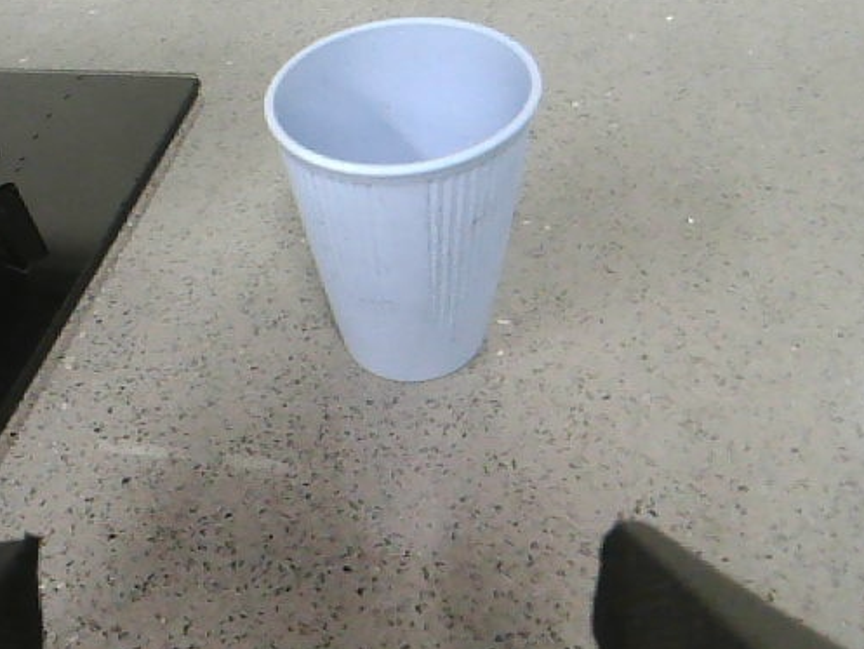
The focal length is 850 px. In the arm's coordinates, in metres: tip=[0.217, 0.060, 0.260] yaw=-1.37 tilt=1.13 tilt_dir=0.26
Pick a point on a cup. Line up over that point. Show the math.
Cup: pixel (398, 119)
Going straight down, the gripper lands: below the picture
Gap right in the picture ≈ 0.023 m
Gap up in the picture ≈ 0.211 m
Picture right, in the arm's axes = (cos(yaw), sin(yaw)) = (cos(-1.37), sin(-1.37)) = (0.199, -0.980)
Picture up, in the arm's axes = (-sin(yaw), cos(yaw)) = (0.980, 0.199)
Move = gap right * picture right + gap up * picture up = 0.023 * (0.199, -0.980) + 0.211 * (0.980, 0.199) = (0.211, 0.019) m
New position = tip + move = (0.217, 0.060) + (0.211, 0.019) = (0.428, 0.079) m
Distance to move = sqrt(0.211^2 + 0.019^2) = 0.212 m
Lined up already (within 0.02 m)? 0.212 >= 0.02, so no
